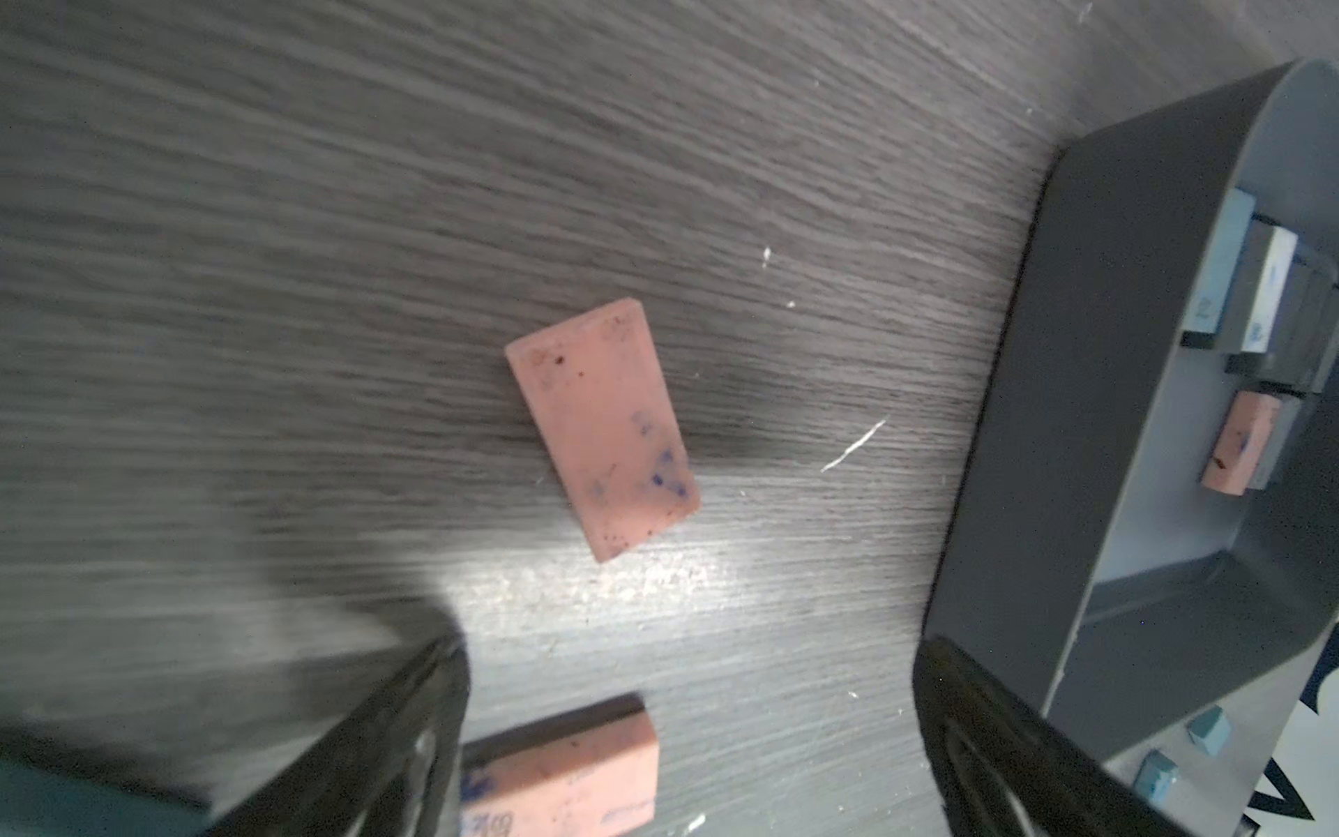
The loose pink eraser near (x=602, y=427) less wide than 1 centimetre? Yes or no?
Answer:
No.
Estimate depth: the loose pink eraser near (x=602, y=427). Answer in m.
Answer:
From the lens, the loose pink eraser near (x=602, y=427) is about 0.088 metres away.
